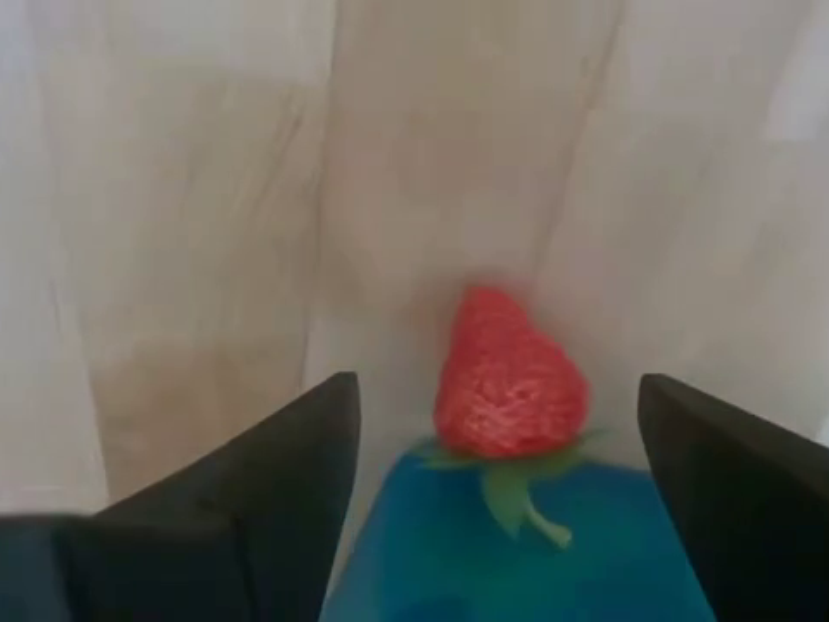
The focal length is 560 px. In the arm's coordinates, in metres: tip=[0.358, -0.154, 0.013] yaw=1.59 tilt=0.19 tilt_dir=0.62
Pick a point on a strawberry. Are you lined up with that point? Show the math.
Strawberry: pixel (508, 389)
Going straight down, the gripper lands at: (482, 377)
Offset right in the image ≈ 0.005 m
Offset up in the image ≈ -0.002 m
Image right, in the arm's axes = (cos(yaw), sin(yaw)) = (cos(1.59), sin(1.59)) = (-0.019, 1.000)
Image up, in the arm's axes = (-sin(yaw), cos(yaw)) = (-1.000, -0.019)
Move = offset right · image right + offset up · image up = 0.005 · (-0.019, 1.000) + (-0.002) · (-1.000, -0.019) = (0.002, 0.005) m
Goal = tip + move = (0.358, -0.154) + (0.002, 0.005) = (0.360, -0.149) m
Length of the move = √(0.002² + 0.005²) = 0.005 m
Lined up (within 0.02 m)? 0.005 < 0.02, so yes
